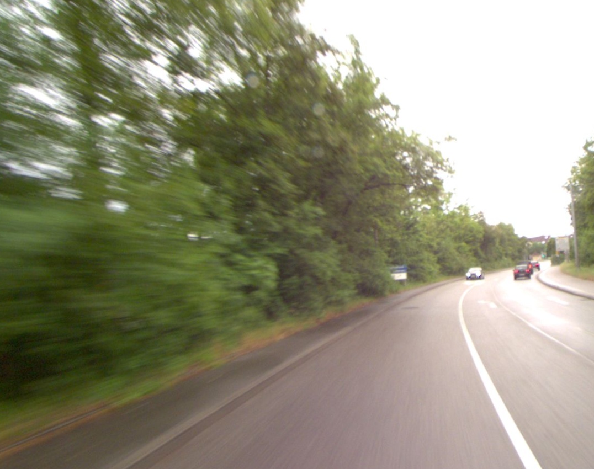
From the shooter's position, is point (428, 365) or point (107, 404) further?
point (428, 365)

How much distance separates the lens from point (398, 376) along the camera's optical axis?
8.06 metres

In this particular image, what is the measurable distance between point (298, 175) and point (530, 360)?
9808mm

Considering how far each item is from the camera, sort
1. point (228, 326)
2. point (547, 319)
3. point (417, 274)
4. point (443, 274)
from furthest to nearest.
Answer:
1. point (443, 274)
2. point (417, 274)
3. point (547, 319)
4. point (228, 326)

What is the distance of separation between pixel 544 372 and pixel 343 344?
5373 millimetres

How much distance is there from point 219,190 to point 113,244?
9.85 m

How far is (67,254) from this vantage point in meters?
6.48

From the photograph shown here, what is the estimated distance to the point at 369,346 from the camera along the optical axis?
38.6ft

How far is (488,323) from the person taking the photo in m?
15.7

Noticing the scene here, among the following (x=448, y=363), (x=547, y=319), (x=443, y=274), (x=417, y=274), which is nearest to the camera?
(x=448, y=363)

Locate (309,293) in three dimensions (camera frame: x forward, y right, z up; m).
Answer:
(18.21, 0.58, -2.12)

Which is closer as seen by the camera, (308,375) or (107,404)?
(107,404)

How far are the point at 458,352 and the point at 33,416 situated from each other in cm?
763

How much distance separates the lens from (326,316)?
17173 mm

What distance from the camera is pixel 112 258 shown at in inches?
276

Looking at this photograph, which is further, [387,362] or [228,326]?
[228,326]

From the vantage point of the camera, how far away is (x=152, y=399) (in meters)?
7.02

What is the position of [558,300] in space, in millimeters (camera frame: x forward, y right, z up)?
(22999, 13219, -3270)

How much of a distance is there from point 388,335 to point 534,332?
4.04 metres

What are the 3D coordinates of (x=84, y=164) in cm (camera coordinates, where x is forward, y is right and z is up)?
(600, -210, 70)

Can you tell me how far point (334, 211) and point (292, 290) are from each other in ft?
30.9

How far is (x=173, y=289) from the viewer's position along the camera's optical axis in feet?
22.0

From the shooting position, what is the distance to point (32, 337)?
5820 mm
